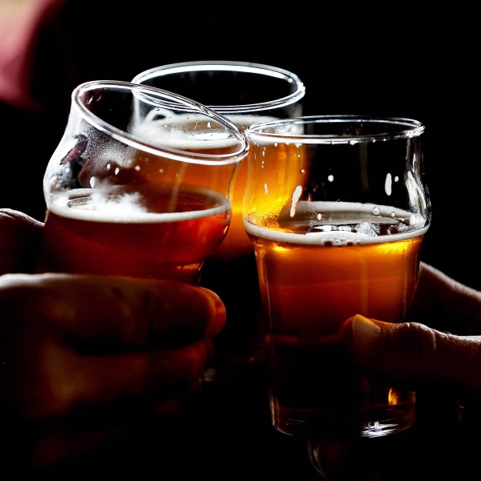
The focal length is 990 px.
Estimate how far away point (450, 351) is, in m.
0.389
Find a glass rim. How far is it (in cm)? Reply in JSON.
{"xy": [336, 139], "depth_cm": 37.5}
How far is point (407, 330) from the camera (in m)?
0.382
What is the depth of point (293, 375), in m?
0.397
